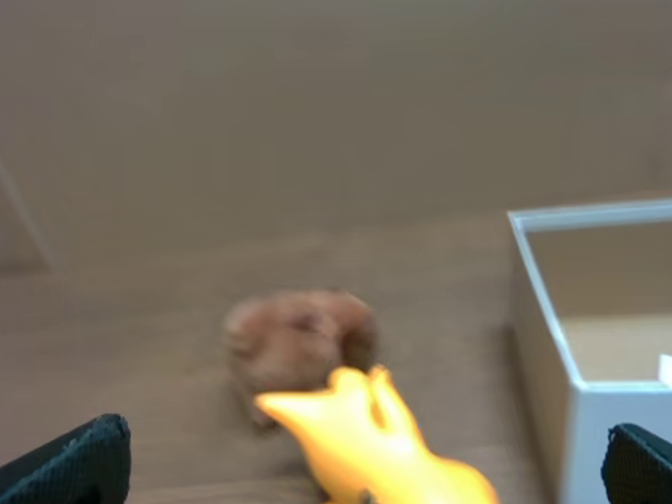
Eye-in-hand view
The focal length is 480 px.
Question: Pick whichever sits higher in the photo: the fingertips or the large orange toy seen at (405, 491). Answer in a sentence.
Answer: The fingertips are higher in the photo.

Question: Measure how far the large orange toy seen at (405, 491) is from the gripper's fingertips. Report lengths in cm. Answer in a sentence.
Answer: From the fingertips, the distance to the large orange toy seen at (405, 491) comes to 14.2 centimetres.

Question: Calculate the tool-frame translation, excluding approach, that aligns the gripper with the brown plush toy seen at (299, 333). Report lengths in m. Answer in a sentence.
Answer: The gripper should go 0.050 metres to the left and 0.117 metres down.

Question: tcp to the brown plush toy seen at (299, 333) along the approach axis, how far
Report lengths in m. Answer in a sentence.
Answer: The along-axis distance from the fingertips to the brown plush toy seen at (299, 333) works out to 0.213 metres.

